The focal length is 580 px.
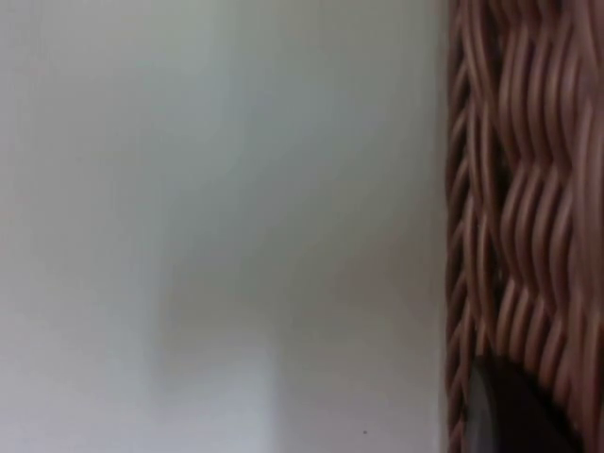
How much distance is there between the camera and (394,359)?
14.8 cm

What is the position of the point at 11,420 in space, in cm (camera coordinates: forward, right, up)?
(11.8, -6.0, -3.7)

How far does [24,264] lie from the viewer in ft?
0.379

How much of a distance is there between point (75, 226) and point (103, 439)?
4.6 cm

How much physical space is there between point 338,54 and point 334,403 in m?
0.085

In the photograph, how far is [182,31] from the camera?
0.396ft

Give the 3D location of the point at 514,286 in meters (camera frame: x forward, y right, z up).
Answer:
(0.116, 0.042, -0.010)

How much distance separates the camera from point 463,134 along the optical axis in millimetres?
136

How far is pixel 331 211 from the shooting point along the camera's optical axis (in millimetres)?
138

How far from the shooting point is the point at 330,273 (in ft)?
0.460

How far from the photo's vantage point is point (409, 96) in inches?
5.51

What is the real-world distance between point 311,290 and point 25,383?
0.211 ft

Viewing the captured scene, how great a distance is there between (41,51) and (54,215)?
0.032 meters

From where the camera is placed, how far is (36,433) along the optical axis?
0.395ft

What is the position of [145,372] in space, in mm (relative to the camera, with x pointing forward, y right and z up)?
(127, -35, -30)

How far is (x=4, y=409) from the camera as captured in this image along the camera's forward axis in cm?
11.8

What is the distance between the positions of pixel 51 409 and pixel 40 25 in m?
0.077
